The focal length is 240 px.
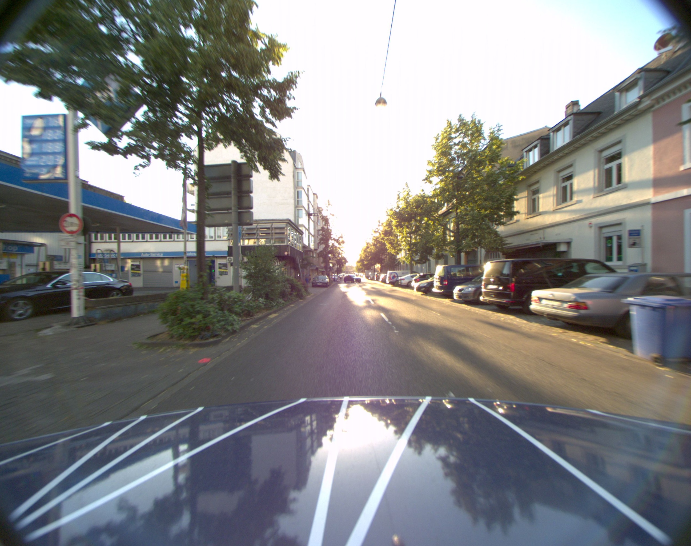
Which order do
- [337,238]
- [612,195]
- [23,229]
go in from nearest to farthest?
[612,195] < [23,229] < [337,238]

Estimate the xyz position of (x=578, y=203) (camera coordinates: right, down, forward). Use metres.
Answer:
(12.33, -3.85, 12.92)

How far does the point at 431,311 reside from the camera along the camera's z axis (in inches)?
411

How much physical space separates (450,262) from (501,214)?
12755mm

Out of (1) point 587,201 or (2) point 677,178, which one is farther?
(1) point 587,201

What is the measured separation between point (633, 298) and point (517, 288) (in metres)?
2.94

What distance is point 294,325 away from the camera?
7.93m

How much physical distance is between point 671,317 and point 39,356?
11206 millimetres

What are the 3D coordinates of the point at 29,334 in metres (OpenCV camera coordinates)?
(-8.12, 1.49, 6.22)

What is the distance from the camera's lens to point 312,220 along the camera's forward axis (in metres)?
43.8

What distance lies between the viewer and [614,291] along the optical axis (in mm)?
6481

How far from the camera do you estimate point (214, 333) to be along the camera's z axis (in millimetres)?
5411

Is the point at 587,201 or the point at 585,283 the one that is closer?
the point at 585,283

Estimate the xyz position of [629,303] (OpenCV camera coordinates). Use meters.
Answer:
(5.93, 0.59, 5.09)

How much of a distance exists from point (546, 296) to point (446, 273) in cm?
718

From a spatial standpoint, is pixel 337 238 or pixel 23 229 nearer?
pixel 23 229

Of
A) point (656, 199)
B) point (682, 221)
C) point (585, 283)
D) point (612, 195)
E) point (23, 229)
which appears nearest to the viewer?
point (585, 283)

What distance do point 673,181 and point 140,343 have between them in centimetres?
1823

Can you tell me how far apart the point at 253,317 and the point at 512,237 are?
19.0 m

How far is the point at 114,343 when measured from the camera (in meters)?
5.72

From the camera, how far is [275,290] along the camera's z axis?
10.1 metres

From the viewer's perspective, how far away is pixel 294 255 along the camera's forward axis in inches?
1105

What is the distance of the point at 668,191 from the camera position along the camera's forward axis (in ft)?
30.5
